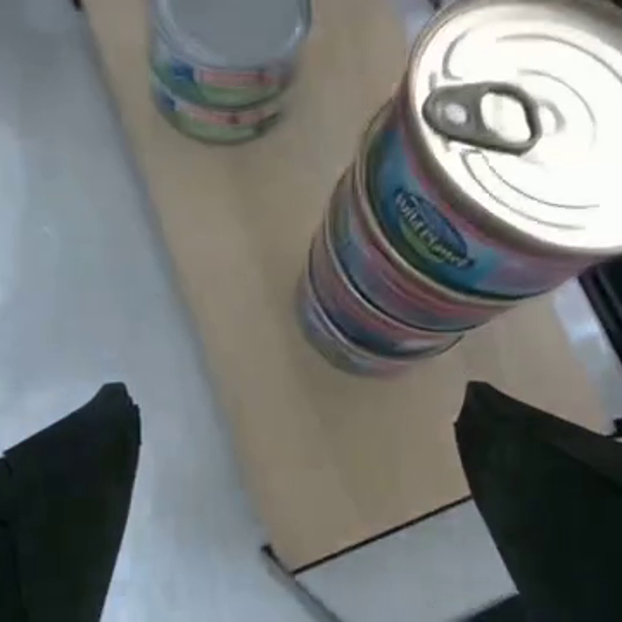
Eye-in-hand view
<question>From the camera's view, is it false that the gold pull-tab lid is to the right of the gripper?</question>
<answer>no</answer>
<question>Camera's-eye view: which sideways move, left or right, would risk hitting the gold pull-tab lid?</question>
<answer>right</answer>
